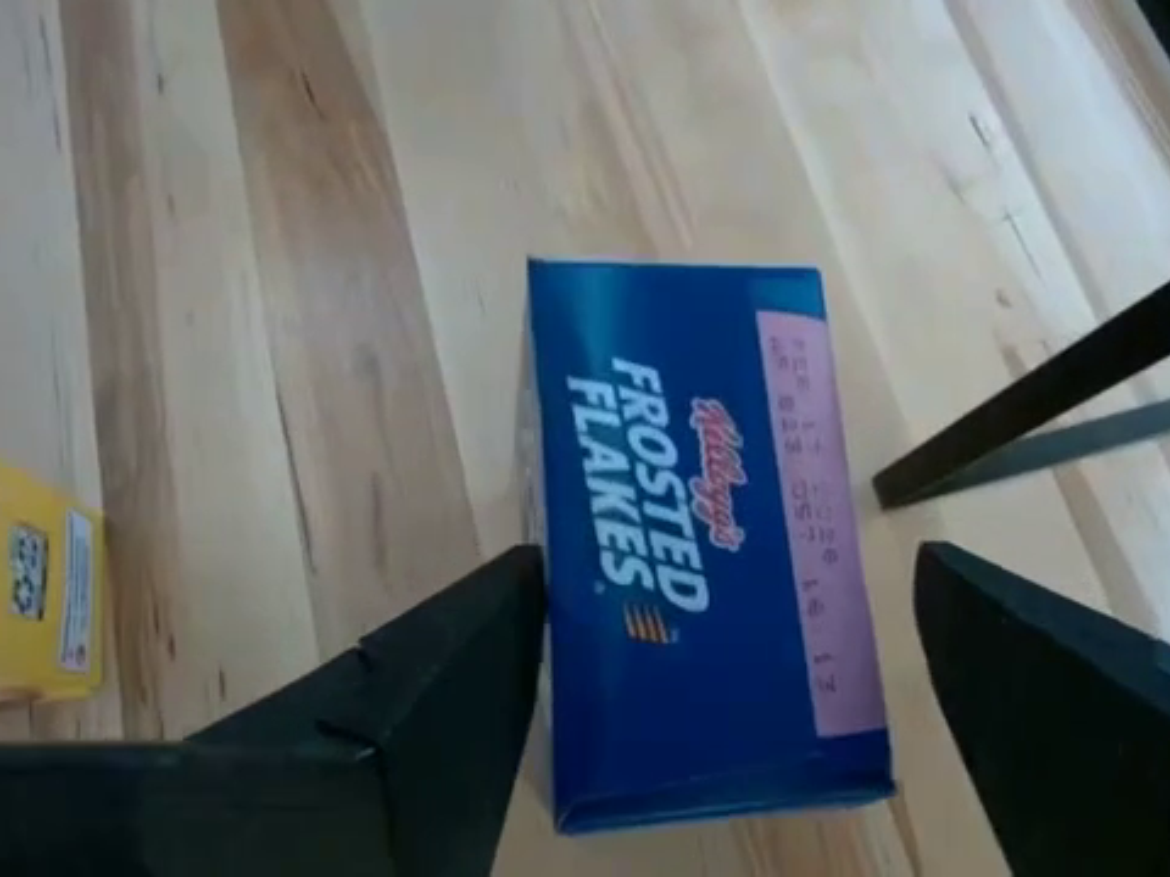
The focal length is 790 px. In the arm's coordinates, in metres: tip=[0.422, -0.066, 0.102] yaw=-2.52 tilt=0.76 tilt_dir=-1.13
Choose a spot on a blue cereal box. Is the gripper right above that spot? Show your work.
Blue cereal box: pixel (717, 690)
Where the gripper would land: (743, 573)
Error right in the image ≈ -0.007 m
Error up in the image ≈ -0.017 m
Image right, in the arm's axes = (cos(yaw), sin(yaw)) = (cos(-2.52), sin(-2.52)) = (-0.813, -0.582)
Image up, in the arm's axes = (-sin(yaw), cos(yaw)) = (0.582, -0.813)
Move = error right · image right + error up · image up = -0.007 · (-0.813, -0.582) + (-0.017) · (0.582, -0.813) = (-0.004, 0.018) m
Target = tip + move = (0.422, -0.066) + (-0.004, 0.018) = (0.418, -0.048) m
Distance to move = √((-0.004)² + 0.018²) = 0.018 m
Lined up (within 0.02 m)? 0.018 < 0.02, so yes
